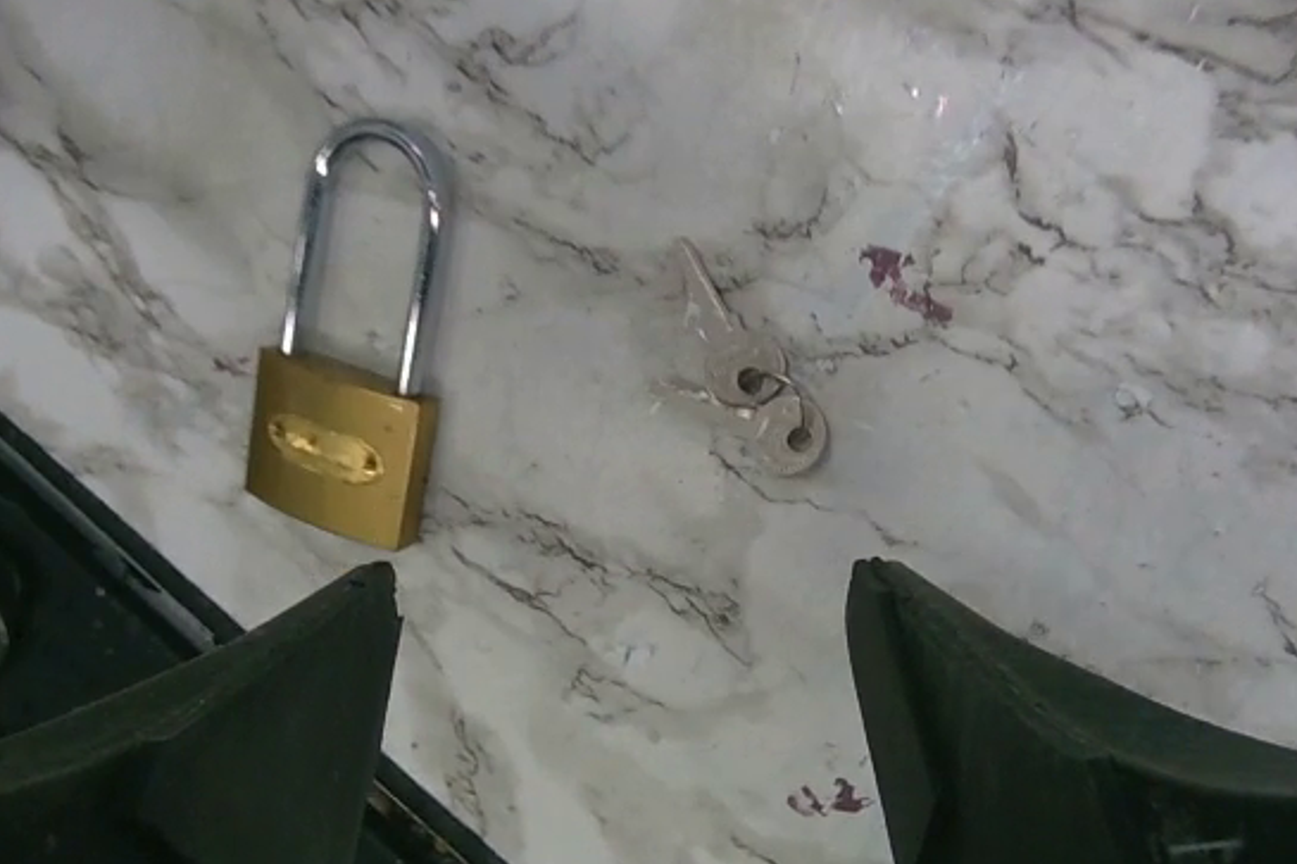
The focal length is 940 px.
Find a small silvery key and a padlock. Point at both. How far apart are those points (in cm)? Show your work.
Small silvery key: pixel (748, 396), depth ~ 23.1 cm
Padlock: pixel (341, 436), depth ~ 25.9 cm
Offset across the image ~ 11.1 cm
Depth offset = 25.9 - 23.1 = 2.8 cm
Total distance = sqrt(offset across the image**2 + depth offset**2) = sqrt(11.1**2 + 2.8**2) = 11.4 cm
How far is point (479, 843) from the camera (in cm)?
29.1
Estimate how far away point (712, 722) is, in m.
0.253
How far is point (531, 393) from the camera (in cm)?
25.3
